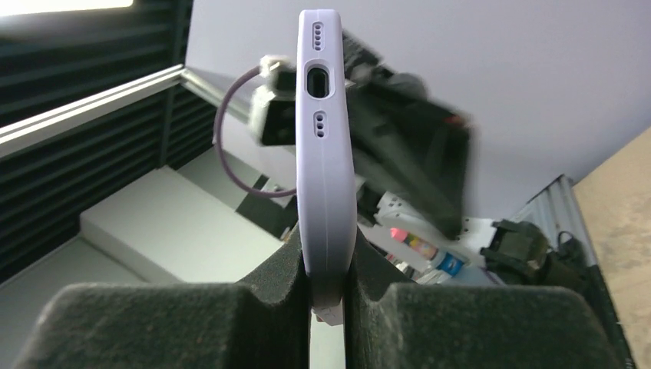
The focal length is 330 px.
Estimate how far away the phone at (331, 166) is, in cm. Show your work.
Physical span ≈ 1.3 cm
Edges: (297, 168), (352, 165)
Span in pixels = sqrt((352 - 297)^2 + (168 - 165)^2) = 55 px
Distance = focal length * physical span / span in pixels = 330 * 1.3 / 55 = 7.8 cm
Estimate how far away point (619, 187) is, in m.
0.538
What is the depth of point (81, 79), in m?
2.228
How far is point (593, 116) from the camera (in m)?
0.608
